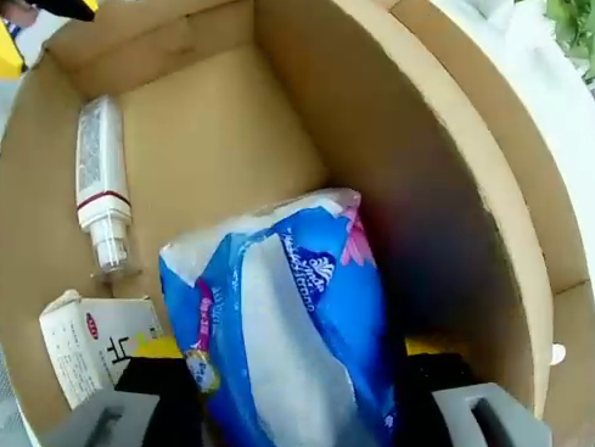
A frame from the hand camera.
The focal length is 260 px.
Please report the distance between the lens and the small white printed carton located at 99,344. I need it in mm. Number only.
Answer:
62
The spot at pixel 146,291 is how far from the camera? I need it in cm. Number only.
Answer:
12.0
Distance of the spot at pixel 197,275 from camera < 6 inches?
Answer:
Yes.
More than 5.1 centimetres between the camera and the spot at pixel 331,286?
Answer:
Yes.
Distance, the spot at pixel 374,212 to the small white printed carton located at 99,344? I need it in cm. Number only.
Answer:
12.3
